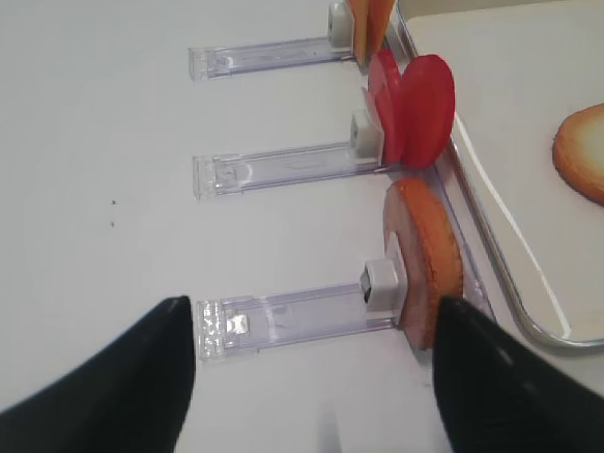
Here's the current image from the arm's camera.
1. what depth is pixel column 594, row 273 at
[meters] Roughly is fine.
0.35 meters
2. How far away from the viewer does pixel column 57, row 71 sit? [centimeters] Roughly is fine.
48 centimeters
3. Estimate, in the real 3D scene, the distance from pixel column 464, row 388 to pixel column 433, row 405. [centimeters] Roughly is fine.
22 centimeters
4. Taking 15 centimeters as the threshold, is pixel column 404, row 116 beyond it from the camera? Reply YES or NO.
YES
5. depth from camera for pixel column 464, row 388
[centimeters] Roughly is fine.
10 centimeters
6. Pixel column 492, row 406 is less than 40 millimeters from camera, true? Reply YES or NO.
NO
